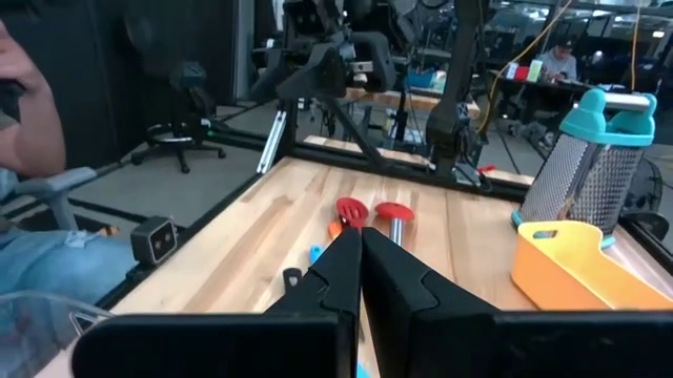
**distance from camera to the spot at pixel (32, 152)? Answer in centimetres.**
~73.5 centimeters.

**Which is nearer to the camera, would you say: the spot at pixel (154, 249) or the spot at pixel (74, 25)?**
The spot at pixel (154, 249).

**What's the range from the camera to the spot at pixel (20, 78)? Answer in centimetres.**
~62.5 centimeters.

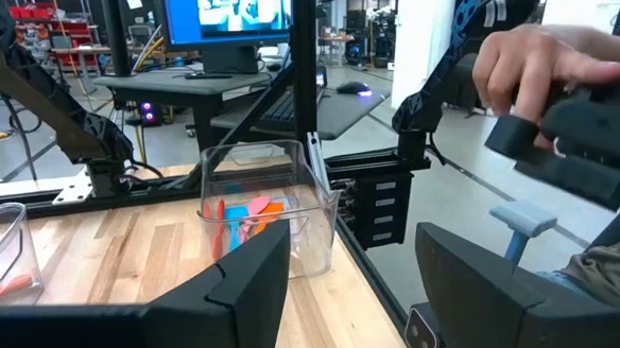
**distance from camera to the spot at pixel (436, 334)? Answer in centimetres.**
~29.2 centimeters.

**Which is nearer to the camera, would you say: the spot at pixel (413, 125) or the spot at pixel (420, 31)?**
The spot at pixel (413, 125).

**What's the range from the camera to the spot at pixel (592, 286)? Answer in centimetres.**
~56.1 centimeters.

